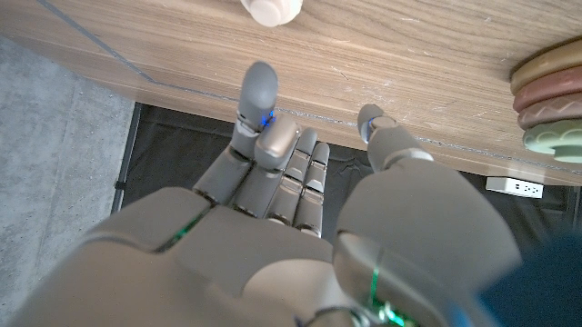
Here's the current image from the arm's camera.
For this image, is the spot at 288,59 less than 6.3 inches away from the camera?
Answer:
no
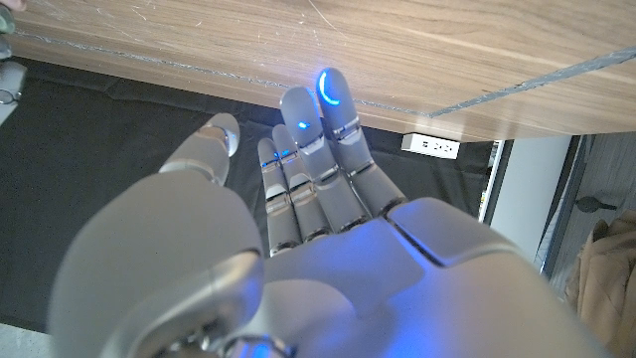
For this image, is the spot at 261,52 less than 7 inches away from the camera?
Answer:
no
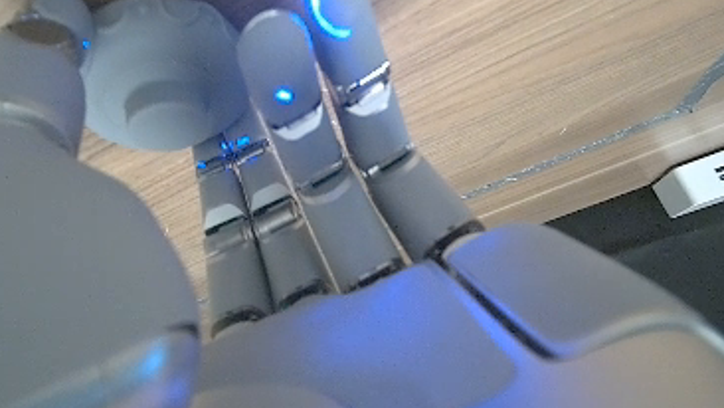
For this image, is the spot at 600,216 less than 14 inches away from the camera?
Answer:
no
